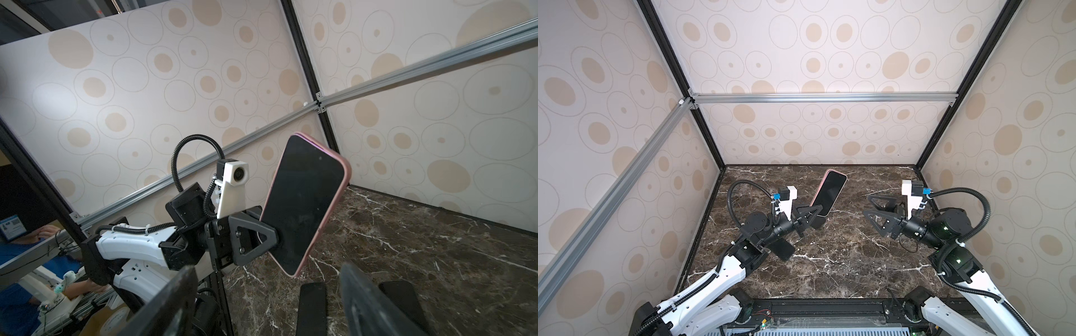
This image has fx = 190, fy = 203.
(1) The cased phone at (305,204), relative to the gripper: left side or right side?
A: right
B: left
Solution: A
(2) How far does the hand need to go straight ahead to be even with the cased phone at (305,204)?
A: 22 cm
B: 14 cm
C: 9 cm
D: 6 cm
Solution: C
